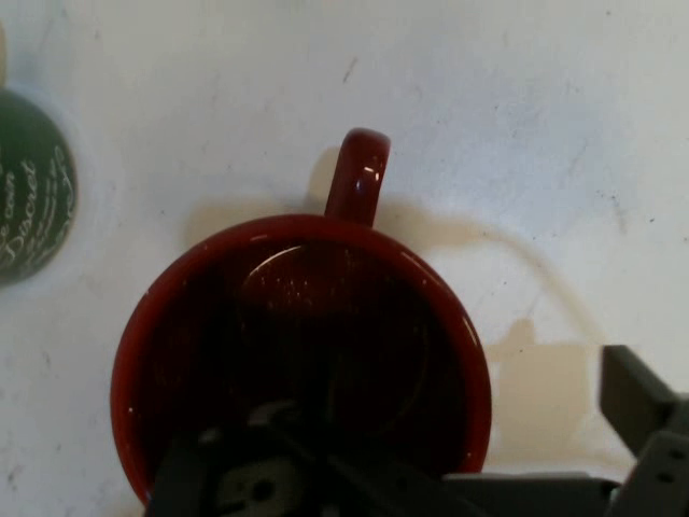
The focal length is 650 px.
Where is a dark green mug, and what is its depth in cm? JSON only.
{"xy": [27, 198], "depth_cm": 20.9}
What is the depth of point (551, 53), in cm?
24.2
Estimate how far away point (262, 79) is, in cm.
24.7
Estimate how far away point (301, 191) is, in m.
0.248
